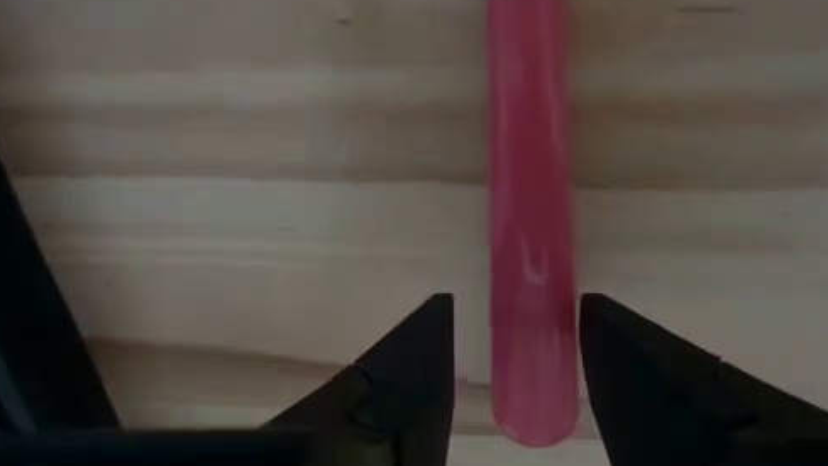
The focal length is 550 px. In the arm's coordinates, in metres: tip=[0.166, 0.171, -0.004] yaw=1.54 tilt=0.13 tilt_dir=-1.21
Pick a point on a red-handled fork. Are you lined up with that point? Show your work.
Red-handled fork: at (530, 226)
Going straight down, the gripper lands at: (522, 326)
Gap right in the picture: about 0.000 m
Gap up in the picture: about 0.022 m
Picture right, in the arm's axes = (cos(yaw), sin(yaw)) = (cos(1.54), sin(1.54)) = (0.031, 1.000)
Picture up, in the arm's axes = (-sin(yaw), cos(yaw)) = (-1.000, 0.031)
Move = gap right * picture right + gap up * picture up = 0.000 * (0.031, 1.000) + 0.022 * (-1.000, 0.031) = (-0.022, 0.001) m
Goal = tip + move = (0.166, 0.171) + (-0.022, 0.001) = (0.144, 0.172) m
Distance to move = sqrt((-0.022)^2 + 0.001^2) = 0.022 m
Lined up (within 0.02 m)? 0.022 >= 0.02, so no
